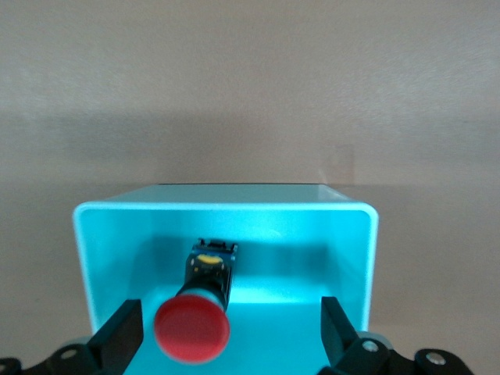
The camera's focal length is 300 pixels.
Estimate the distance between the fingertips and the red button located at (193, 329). 2.4 centimetres
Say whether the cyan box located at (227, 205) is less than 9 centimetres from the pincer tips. yes
